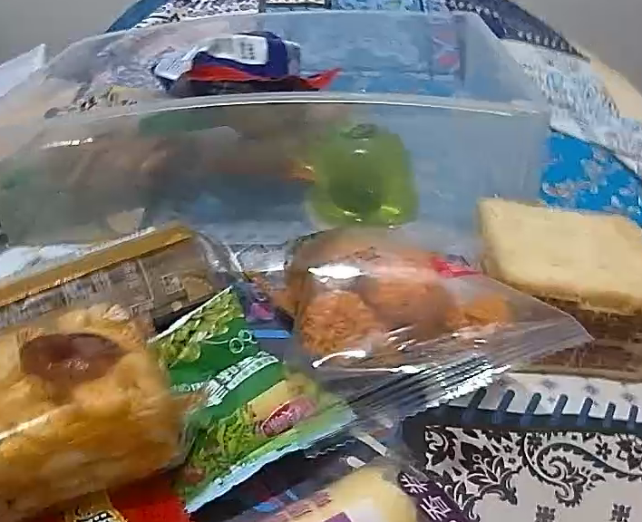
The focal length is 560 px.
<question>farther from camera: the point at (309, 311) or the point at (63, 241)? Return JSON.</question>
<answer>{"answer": "point at (63, 241)"}</answer>
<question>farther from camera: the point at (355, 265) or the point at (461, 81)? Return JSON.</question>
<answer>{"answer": "point at (461, 81)"}</answer>
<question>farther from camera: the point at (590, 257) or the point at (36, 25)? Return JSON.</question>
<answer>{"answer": "point at (36, 25)"}</answer>
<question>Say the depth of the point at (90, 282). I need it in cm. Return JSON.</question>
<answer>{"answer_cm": 17.7}</answer>
